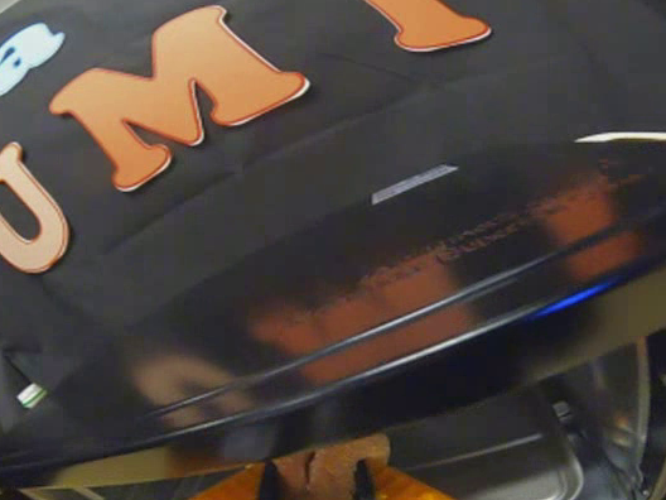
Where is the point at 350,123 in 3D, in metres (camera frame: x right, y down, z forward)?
(0.024, -0.201, 0.541)

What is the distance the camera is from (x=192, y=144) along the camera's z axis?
1.869ft

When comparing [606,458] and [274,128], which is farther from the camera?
[274,128]

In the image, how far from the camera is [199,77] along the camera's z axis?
52.4 cm

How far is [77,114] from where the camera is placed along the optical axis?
1.799 feet

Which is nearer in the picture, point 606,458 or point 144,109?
point 606,458

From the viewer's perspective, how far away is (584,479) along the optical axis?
106 mm

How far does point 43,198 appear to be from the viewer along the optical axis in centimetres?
62.2

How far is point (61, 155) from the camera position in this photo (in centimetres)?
58.5

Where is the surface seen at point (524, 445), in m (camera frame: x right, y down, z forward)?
(0.082, 0.089, 0.141)

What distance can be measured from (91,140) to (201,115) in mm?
202

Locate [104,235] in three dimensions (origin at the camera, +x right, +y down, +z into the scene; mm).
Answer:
(-398, -45, 648)

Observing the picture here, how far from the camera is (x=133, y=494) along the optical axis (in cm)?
20.1

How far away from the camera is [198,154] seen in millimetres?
578

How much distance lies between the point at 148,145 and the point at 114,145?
0.212ft

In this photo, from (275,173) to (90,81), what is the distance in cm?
35.9

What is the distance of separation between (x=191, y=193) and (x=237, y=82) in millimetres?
207

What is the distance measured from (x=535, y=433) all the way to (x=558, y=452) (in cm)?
1.7

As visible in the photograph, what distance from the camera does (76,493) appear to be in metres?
0.169

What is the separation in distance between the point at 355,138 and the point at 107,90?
1.283 ft
